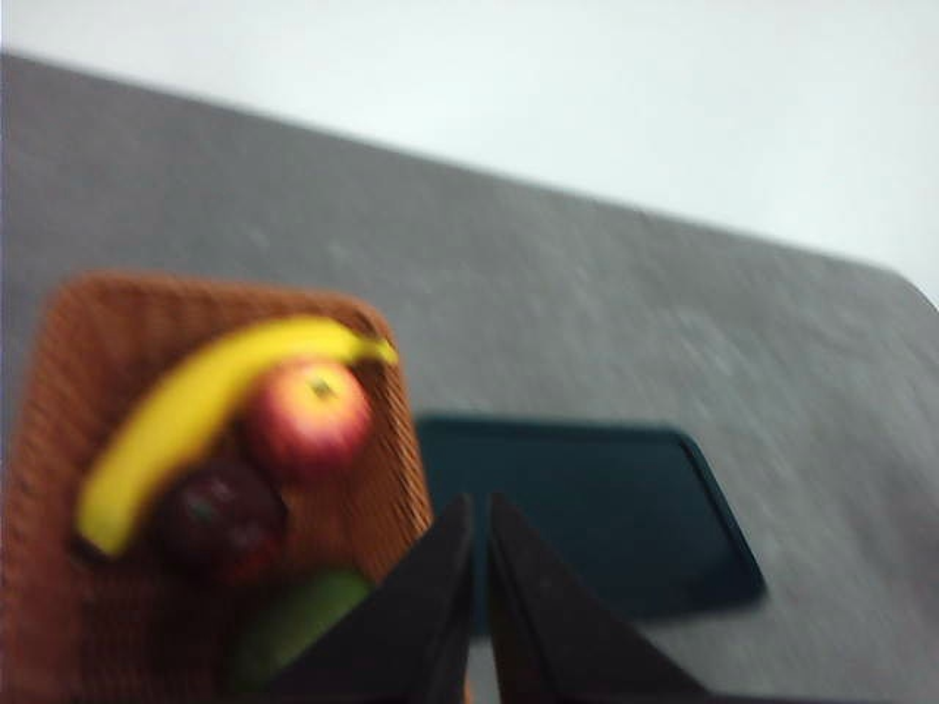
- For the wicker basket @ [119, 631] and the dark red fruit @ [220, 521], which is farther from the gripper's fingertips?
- the wicker basket
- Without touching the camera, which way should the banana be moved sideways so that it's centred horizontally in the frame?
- right
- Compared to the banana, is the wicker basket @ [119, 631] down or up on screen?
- down
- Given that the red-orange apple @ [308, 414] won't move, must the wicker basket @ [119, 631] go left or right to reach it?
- right
